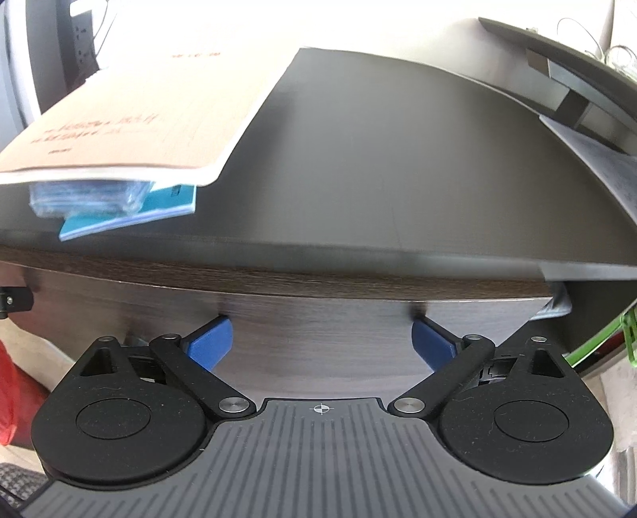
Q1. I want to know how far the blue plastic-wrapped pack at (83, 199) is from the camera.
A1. 11.0 centimeters

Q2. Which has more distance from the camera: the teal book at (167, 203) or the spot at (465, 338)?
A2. The teal book at (167, 203)

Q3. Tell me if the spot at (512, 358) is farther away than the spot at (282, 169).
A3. No

